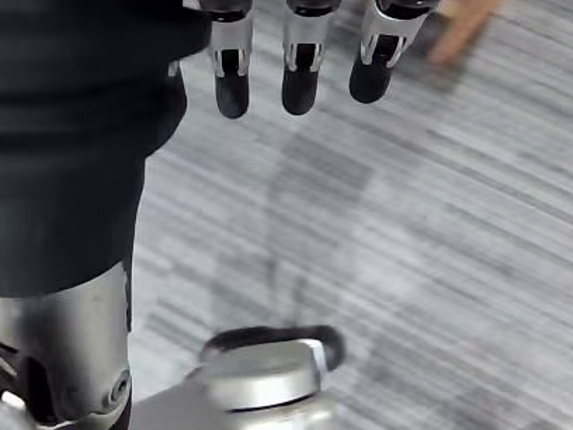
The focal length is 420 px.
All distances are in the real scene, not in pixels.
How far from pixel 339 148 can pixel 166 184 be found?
24.6cm

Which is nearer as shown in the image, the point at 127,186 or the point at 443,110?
the point at 127,186

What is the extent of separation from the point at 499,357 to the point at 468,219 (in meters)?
0.170

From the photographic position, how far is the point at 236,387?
26.8 cm

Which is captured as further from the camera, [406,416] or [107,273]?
[406,416]

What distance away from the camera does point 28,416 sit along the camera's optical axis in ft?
0.233

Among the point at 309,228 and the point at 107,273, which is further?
the point at 309,228

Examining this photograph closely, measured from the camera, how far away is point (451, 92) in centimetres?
58.4

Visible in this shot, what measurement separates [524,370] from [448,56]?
40.3 centimetres

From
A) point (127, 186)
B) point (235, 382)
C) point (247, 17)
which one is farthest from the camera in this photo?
point (235, 382)

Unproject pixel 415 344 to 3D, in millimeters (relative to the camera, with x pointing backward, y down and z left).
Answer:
(-564, 165, -161)

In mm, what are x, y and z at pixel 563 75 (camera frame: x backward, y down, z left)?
(-595, -184, -360)

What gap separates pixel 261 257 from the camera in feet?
1.887

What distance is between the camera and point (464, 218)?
569 mm

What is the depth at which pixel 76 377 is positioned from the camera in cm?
7.1

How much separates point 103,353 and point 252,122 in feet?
1.767

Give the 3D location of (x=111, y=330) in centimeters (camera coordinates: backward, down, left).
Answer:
(-7.4, 2.1, 3.2)

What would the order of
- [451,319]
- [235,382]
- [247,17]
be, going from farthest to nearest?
[451,319] → [235,382] → [247,17]

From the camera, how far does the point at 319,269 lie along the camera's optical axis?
22.64 inches

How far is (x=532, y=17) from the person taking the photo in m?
0.602

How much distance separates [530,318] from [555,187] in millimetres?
168

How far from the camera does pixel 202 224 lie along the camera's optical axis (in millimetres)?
578
